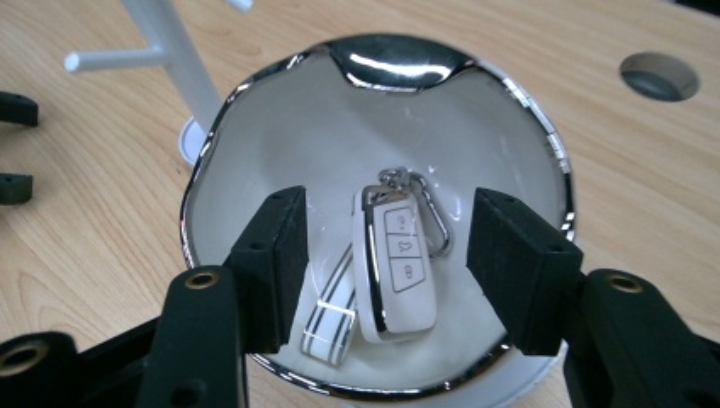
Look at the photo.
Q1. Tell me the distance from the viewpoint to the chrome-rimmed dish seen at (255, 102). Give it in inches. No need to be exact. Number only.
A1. 6

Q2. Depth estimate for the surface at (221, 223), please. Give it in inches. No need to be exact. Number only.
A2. 6

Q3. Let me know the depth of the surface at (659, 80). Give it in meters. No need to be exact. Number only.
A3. 0.27

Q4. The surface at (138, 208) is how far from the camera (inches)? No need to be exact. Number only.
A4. 9

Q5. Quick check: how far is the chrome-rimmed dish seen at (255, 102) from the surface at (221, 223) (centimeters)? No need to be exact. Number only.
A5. 5

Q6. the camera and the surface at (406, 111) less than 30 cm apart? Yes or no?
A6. yes

